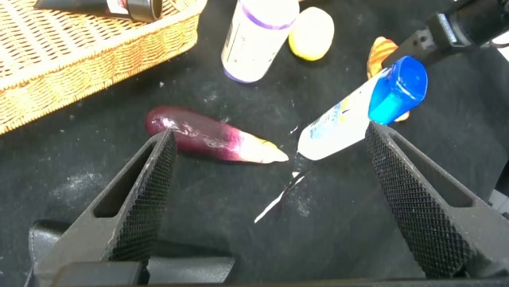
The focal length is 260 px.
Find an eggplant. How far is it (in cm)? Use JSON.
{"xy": [207, 138], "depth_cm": 27.4}
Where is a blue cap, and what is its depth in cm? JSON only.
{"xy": [398, 96], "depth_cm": 20.5}
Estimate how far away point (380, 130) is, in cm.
11.1
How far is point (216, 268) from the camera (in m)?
0.233
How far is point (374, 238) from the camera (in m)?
0.336
